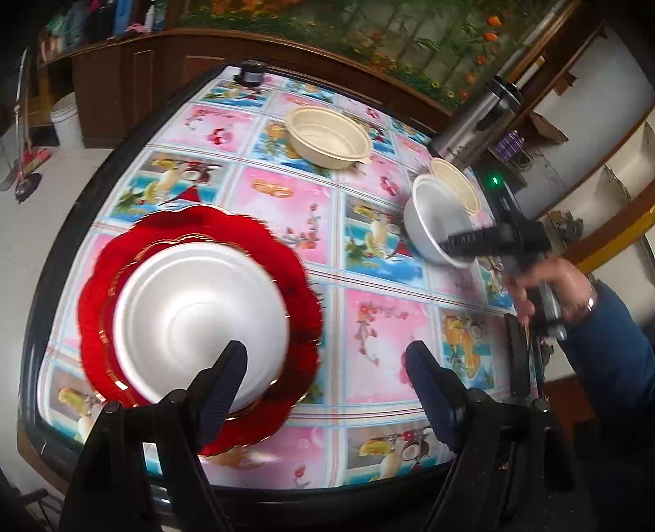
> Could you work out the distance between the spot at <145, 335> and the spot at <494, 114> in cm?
67.5 centimetres
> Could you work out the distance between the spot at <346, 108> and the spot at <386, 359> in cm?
55.2 centimetres
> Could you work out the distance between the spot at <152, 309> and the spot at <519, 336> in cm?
56.5 centimetres
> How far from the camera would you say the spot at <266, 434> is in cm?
14.3 centimetres
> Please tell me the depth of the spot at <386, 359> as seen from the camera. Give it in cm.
25.8 centimetres
